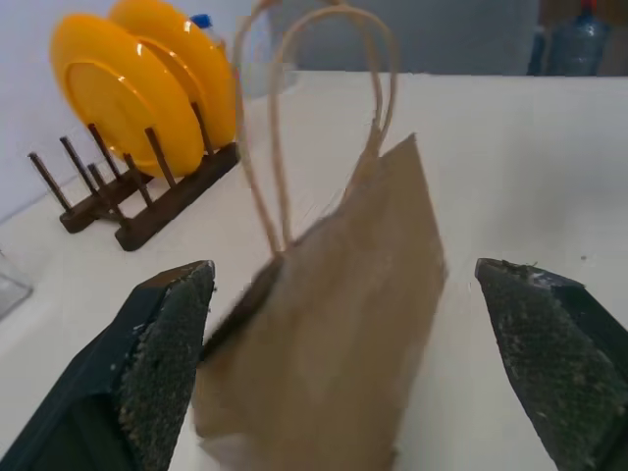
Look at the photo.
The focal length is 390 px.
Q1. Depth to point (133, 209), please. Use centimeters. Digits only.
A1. 45.4

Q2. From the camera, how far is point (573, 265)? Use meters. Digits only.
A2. 0.298

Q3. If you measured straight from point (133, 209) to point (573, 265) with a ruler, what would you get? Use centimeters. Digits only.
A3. 44.4

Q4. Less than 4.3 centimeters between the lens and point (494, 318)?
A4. no

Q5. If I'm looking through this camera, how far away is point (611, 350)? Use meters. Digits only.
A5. 0.061

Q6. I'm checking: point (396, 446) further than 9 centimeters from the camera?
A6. yes

